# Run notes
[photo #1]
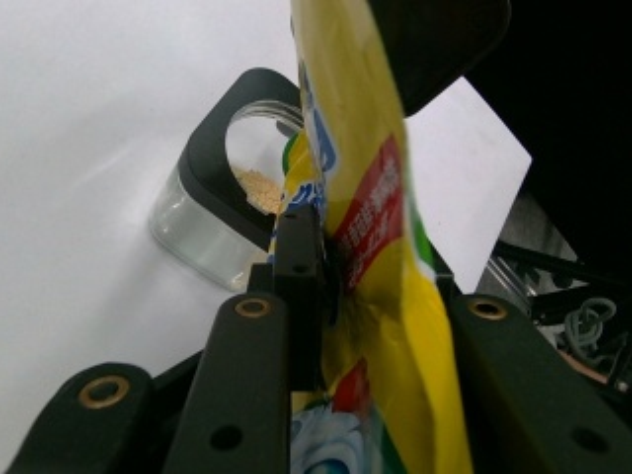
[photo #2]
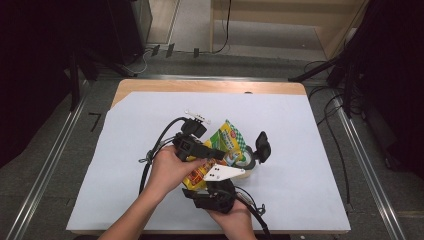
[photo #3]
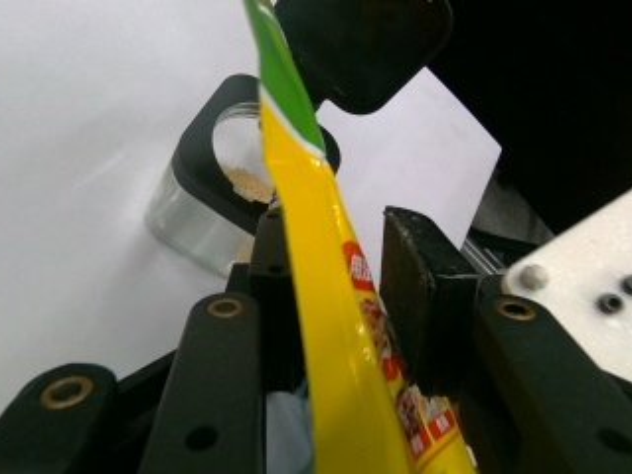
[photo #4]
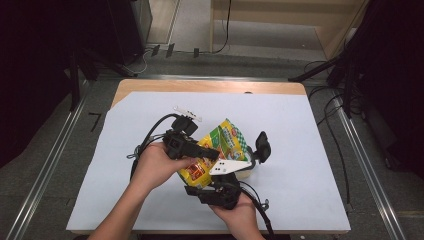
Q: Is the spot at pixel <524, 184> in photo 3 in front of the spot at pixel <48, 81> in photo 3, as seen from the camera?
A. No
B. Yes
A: A. No
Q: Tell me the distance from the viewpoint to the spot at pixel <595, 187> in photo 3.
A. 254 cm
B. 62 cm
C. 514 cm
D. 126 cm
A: D. 126 cm
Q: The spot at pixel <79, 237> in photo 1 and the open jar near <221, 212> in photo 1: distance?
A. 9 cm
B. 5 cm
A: A. 9 cm
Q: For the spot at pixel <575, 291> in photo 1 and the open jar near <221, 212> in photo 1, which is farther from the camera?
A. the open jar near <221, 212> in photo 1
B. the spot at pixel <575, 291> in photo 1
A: B. the spot at pixel <575, 291> in photo 1
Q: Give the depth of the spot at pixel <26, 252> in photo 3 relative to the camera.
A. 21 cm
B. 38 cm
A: A. 21 cm
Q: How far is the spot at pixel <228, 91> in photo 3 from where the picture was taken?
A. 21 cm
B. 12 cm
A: A. 21 cm
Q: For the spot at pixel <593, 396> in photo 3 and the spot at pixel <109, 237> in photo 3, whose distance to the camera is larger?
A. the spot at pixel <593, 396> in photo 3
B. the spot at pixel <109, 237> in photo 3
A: B. the spot at pixel <109, 237> in photo 3
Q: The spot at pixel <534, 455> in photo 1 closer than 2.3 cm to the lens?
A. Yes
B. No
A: B. No
